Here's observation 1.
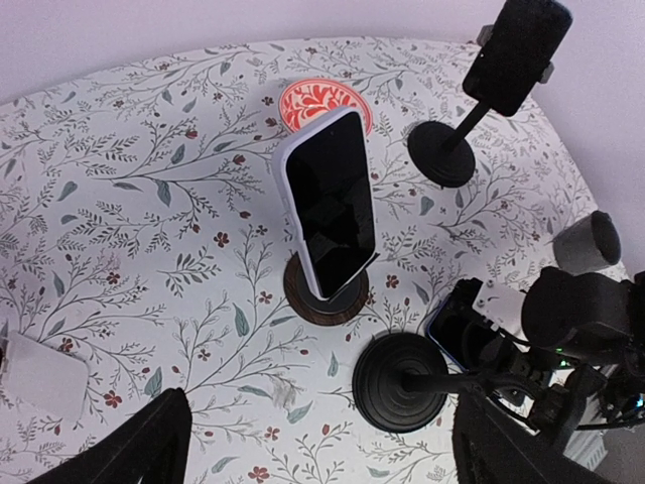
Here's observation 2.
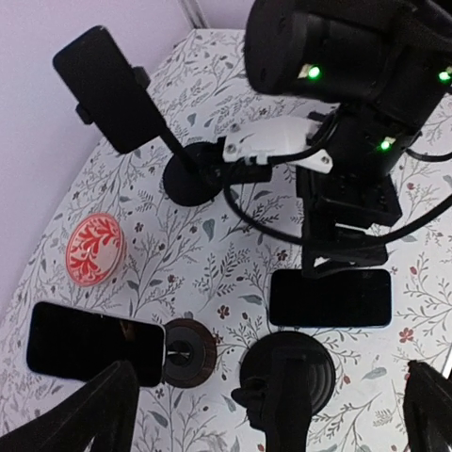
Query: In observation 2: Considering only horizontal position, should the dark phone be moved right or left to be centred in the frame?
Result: right
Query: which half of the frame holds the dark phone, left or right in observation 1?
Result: right
